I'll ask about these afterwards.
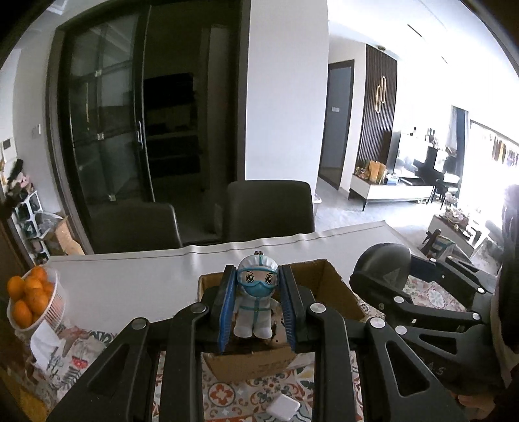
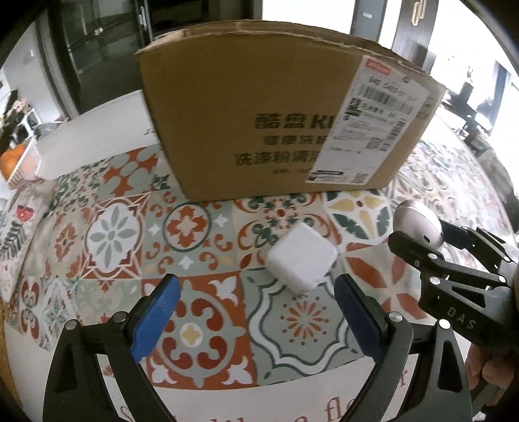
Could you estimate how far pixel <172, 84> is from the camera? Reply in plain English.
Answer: Somewhere near 8.5 cm.
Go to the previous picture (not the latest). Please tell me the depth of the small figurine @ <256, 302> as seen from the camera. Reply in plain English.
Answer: About 10.7 cm from the camera.
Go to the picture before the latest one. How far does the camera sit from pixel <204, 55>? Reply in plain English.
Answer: That's 107.0 cm.
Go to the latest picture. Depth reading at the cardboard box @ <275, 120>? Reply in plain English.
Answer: Maybe 11.8 cm.
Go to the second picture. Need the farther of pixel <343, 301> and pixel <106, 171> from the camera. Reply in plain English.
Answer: Probably pixel <106, 171>.
